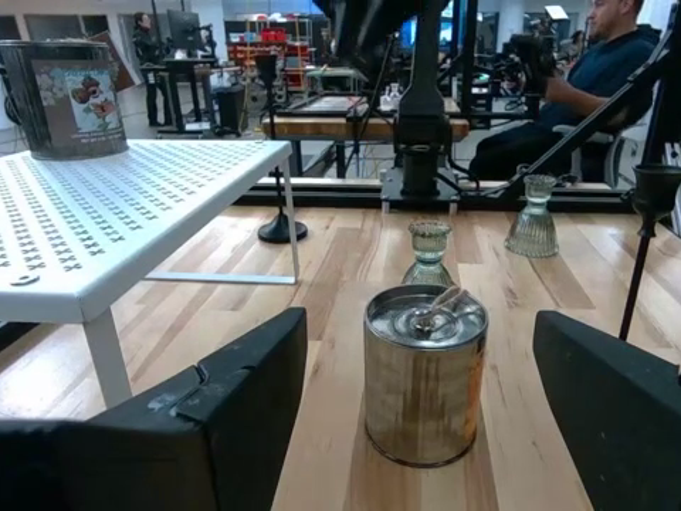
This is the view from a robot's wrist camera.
Need to know how long the lidded metal tin is before moving on.
Answer: 4.4 inches
the lidded metal tin how wide
Answer: 2.7 inches
What's the z-distance of the lidded metal tin from the camera?
Answer: 10.3 inches
